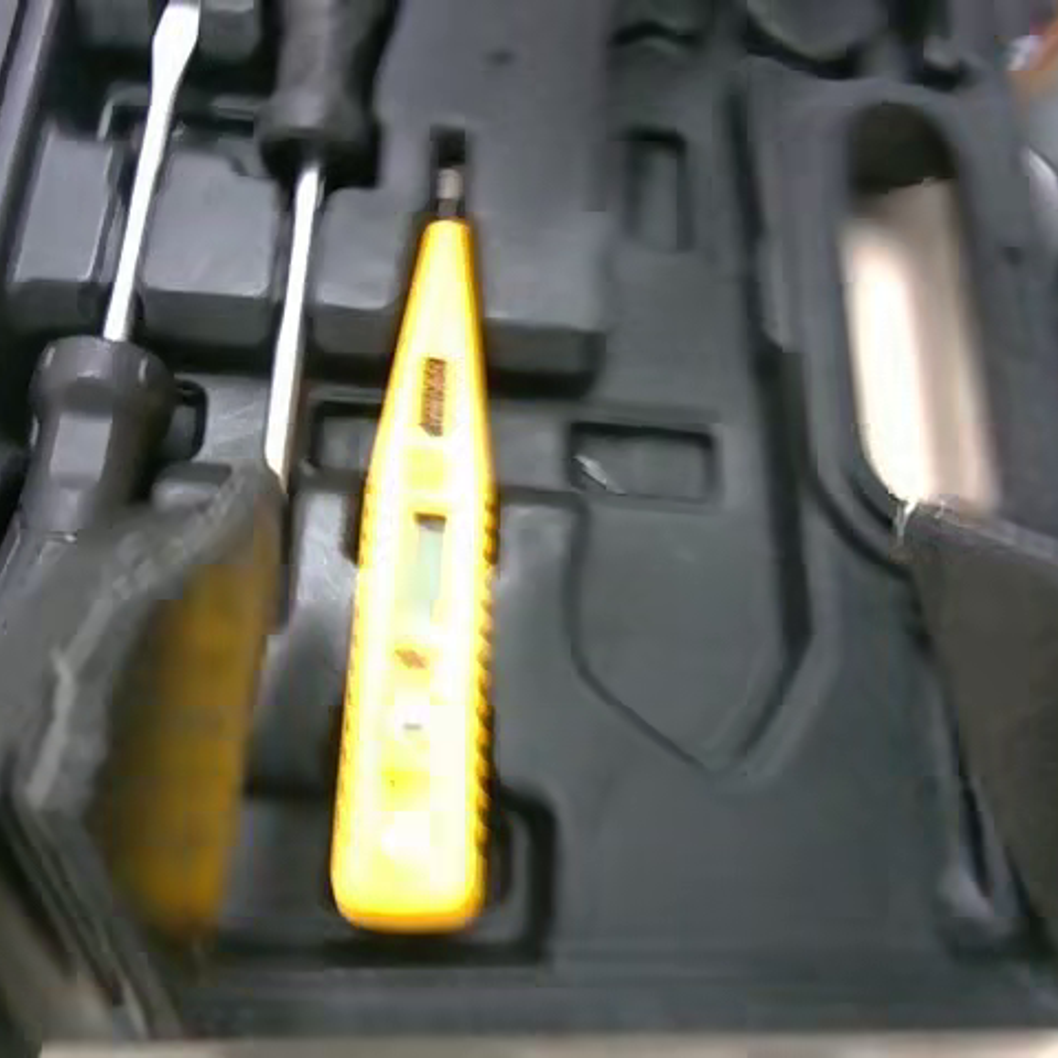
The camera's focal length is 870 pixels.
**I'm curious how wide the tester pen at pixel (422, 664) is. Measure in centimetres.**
about 2.1 centimetres

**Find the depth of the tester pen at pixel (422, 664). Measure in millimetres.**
about 122 millimetres

